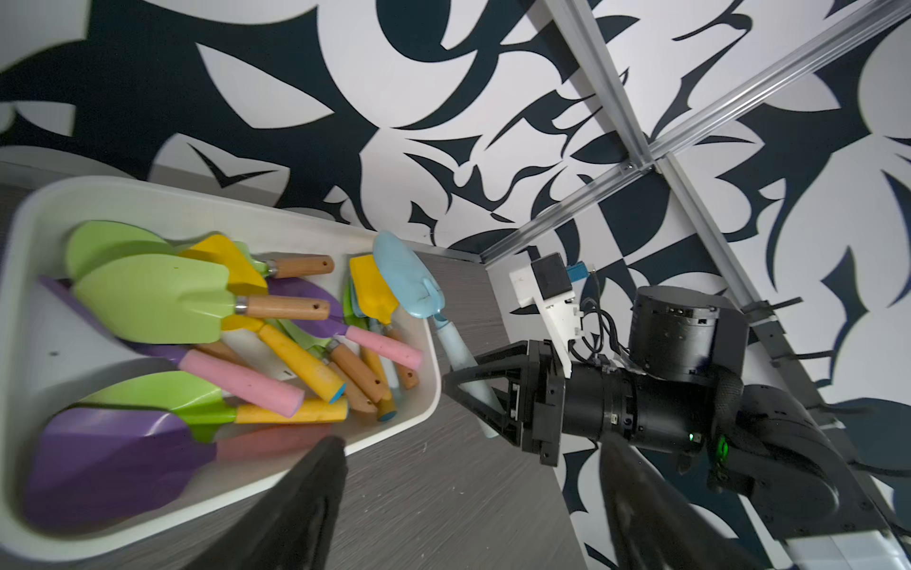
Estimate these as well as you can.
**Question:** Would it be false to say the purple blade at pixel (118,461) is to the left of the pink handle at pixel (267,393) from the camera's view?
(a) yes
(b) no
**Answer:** b

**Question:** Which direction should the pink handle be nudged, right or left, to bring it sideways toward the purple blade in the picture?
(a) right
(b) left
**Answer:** b

